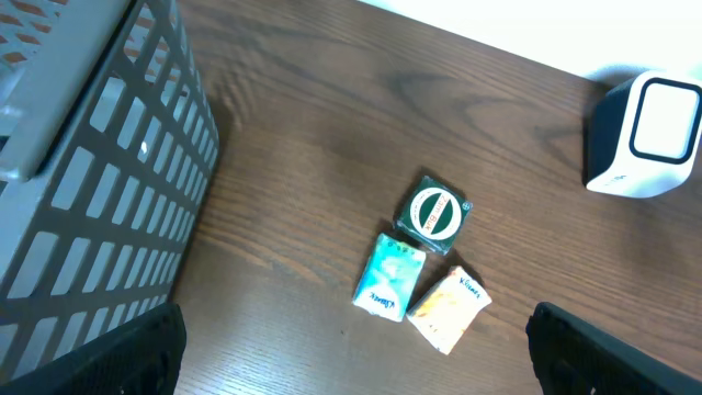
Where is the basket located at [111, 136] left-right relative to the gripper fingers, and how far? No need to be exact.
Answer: 11cm to the left
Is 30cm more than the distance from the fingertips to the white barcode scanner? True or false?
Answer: false
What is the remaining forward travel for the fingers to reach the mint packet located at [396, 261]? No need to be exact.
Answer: about 22cm
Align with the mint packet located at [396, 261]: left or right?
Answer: right
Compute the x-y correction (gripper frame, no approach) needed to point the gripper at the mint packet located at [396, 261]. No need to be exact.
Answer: 4cm to the right and 14cm down
